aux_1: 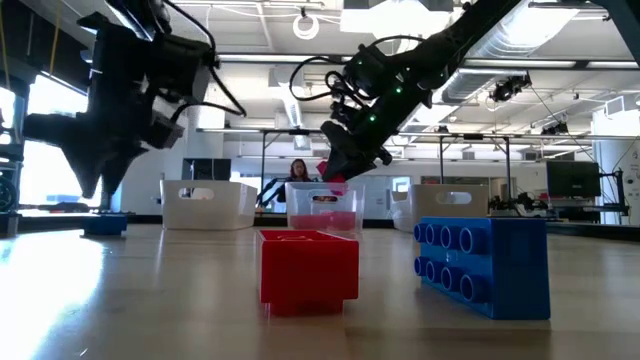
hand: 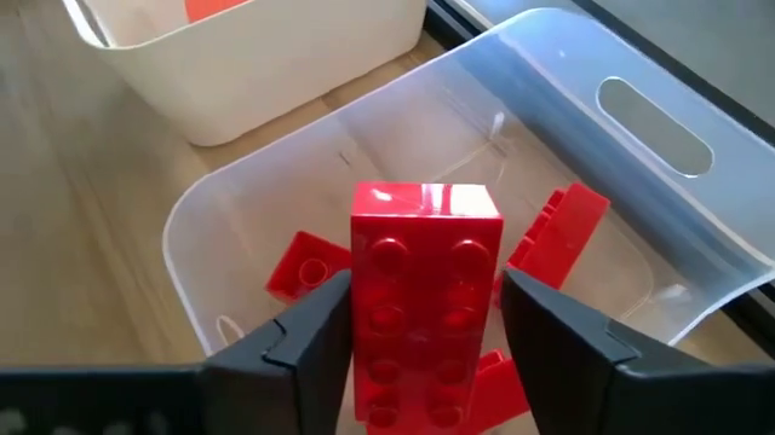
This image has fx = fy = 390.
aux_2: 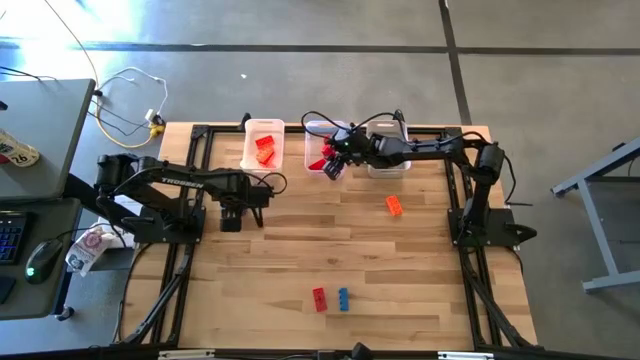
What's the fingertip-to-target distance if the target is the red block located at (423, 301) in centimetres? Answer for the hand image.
The Euclidean distance from the gripper fingertips to the red block located at (423, 301) is 2.1 centimetres.
